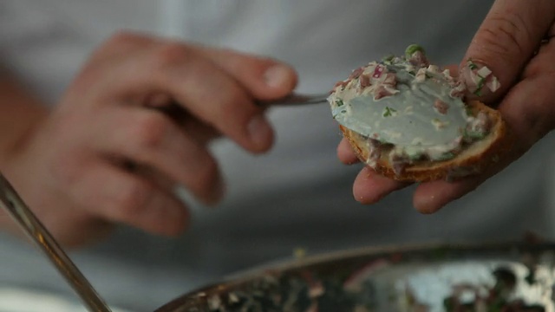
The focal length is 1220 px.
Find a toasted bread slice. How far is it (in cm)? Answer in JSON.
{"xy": [451, 166], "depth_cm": 52.6}
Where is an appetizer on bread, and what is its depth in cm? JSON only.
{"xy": [418, 120], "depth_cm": 52.3}
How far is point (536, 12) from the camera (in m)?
0.56
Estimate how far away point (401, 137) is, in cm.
52.3
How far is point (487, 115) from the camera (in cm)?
52.8
